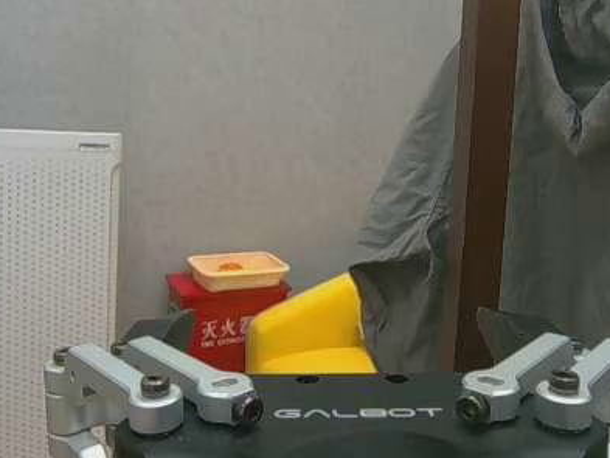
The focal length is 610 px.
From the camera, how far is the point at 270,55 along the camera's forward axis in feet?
6.503

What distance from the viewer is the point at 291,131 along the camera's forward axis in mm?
2063

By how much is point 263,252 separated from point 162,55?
722 millimetres

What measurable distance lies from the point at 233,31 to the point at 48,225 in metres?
0.860

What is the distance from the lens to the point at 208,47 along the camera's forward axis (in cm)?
188.6

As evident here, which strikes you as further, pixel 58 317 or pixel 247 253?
pixel 247 253

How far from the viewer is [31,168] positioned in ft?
4.628

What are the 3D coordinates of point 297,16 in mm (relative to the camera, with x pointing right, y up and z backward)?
(-25, 711, -1995)

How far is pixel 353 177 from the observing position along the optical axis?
2.202 metres

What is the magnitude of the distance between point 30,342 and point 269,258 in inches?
30.87

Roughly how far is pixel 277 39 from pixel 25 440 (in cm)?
135.7

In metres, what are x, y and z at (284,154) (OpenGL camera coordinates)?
(-0.068, 0.255, -2.067)

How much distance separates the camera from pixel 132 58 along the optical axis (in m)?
1.793

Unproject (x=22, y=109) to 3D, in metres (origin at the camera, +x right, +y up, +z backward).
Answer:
(-0.791, 0.336, -1.689)

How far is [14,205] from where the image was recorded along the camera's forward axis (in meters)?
1.409

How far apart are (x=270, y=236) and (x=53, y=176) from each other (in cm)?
83.3

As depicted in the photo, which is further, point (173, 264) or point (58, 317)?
point (173, 264)

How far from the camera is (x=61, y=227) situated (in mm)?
1467

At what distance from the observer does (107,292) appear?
1.554 m

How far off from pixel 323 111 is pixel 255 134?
0.871ft

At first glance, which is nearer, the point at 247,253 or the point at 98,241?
the point at 98,241
